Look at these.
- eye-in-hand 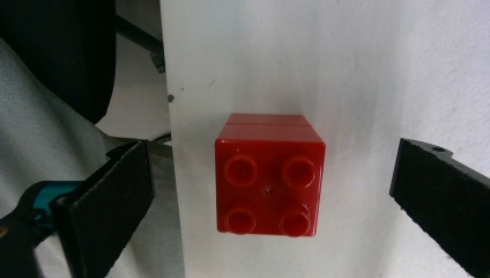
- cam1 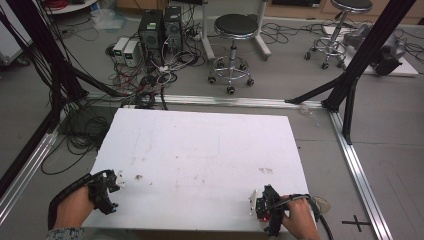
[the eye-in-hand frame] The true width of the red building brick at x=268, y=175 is thirty millimetres.
